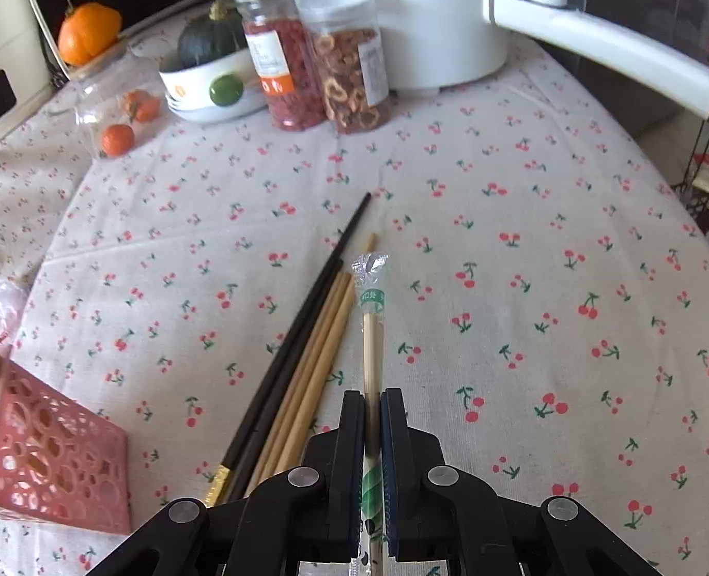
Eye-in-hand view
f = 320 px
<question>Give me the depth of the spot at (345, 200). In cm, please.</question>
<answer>approx. 27 centimetres</answer>
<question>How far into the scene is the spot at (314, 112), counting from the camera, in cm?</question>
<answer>approx. 32 centimetres</answer>
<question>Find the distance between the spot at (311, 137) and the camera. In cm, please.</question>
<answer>approx. 32 centimetres</answer>
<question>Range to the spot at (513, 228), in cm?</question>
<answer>approx. 23 centimetres</answer>
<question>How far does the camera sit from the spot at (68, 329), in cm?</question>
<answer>approx. 25 centimetres</answer>
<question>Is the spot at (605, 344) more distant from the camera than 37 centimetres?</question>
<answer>no</answer>
